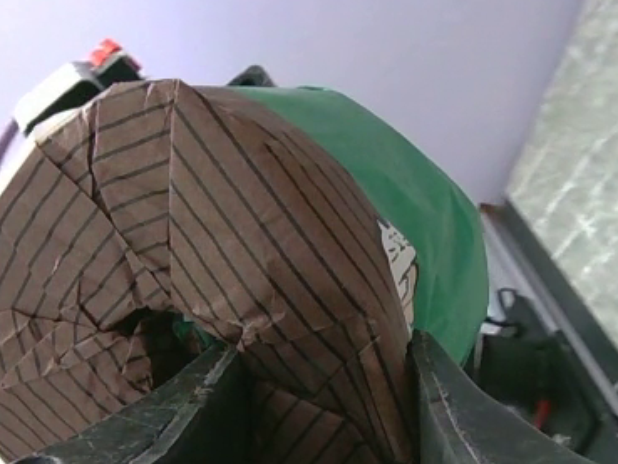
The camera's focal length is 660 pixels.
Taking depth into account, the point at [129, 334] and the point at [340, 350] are 4.3 cm apart.
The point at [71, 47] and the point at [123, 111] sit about 67.8 cm from each other.
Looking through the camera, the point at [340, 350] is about 11.9 cm away.
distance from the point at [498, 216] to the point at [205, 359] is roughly 72.7 cm
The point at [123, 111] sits 12.1 cm from the camera.
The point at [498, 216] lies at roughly 80.2 cm from the camera.
